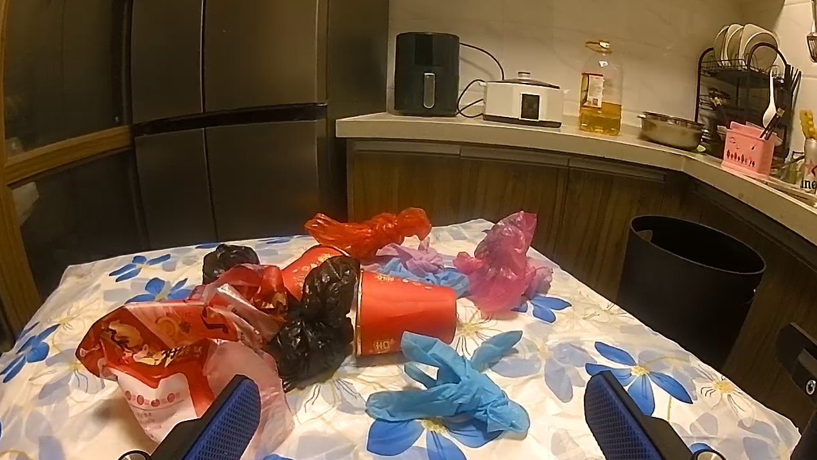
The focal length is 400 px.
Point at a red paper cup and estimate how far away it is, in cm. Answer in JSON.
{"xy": [395, 306], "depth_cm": 32.6}
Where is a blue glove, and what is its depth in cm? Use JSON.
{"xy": [460, 390], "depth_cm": 27.0}
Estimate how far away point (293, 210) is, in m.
1.026
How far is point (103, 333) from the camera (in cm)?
20.4
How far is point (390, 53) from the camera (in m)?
1.439
